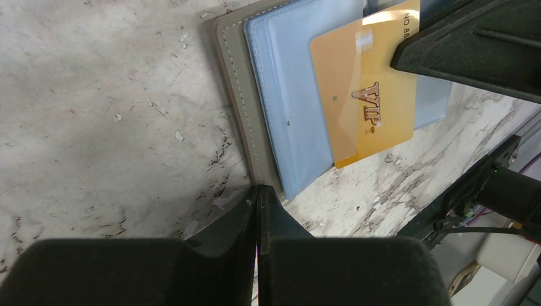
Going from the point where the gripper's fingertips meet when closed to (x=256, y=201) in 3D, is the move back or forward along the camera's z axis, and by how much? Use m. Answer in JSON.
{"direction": "back", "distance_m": 0.025}

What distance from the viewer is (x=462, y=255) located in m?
0.596

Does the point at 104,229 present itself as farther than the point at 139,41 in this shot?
Yes

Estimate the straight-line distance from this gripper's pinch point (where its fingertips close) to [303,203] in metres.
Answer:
0.045

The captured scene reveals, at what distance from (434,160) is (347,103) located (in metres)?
0.192

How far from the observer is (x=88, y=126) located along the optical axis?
9.3 centimetres

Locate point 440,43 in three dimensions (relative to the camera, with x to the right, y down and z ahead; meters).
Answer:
(0.079, -0.054, 0.129)

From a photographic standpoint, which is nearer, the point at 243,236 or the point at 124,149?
the point at 243,236

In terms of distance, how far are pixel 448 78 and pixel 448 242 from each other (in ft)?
1.414

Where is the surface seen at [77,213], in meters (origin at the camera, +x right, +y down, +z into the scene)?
(-0.073, 0.021, 0.103)

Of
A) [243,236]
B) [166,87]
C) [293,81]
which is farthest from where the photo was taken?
[293,81]

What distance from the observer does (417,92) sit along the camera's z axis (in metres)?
0.156

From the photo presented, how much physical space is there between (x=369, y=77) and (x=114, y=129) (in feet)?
0.392

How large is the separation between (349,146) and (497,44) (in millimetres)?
83

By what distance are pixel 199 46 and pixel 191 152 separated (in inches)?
1.71

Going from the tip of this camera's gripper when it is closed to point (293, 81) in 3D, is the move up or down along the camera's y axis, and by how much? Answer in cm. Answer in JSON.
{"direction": "up", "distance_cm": 5.1}

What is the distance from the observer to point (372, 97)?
0.488 feet

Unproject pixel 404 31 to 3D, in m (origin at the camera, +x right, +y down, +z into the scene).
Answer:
(0.064, -0.060, 0.132)

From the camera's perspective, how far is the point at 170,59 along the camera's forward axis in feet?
0.324

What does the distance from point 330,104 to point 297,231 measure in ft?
0.255

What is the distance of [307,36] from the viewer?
11.7 centimetres

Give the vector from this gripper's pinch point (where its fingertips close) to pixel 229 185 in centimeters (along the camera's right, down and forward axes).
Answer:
(-1.4, -0.4, -0.9)

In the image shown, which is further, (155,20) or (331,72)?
(331,72)

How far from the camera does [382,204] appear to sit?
25.6 cm

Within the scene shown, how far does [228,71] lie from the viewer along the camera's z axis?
10.7cm

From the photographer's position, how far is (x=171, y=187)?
4.76 inches

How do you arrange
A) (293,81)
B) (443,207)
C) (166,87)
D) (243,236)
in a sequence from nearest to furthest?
1. (243,236)
2. (166,87)
3. (293,81)
4. (443,207)
